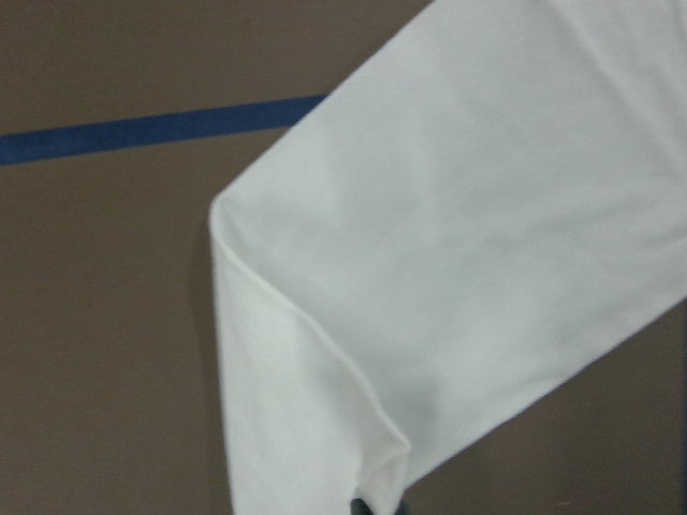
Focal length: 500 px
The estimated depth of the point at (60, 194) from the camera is 169 millimetres.
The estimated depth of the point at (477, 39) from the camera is 189 millimetres.
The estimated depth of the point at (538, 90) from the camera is 195 millimetres.
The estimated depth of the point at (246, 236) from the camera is 181 millimetres.
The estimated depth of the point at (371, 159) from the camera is 187 millimetres.
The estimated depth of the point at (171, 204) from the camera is 177 millimetres.
